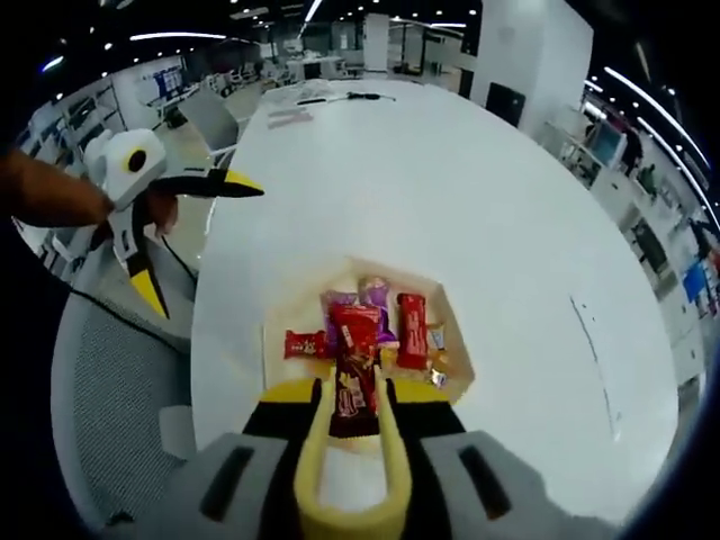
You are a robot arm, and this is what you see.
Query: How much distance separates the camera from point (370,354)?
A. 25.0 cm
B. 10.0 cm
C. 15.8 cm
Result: C
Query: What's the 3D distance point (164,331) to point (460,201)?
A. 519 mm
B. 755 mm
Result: A
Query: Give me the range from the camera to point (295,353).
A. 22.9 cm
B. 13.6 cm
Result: A
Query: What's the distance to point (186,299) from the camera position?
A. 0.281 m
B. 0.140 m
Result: A
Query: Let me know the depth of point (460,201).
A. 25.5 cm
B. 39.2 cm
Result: B
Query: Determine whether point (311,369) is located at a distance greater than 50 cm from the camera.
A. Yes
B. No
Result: B
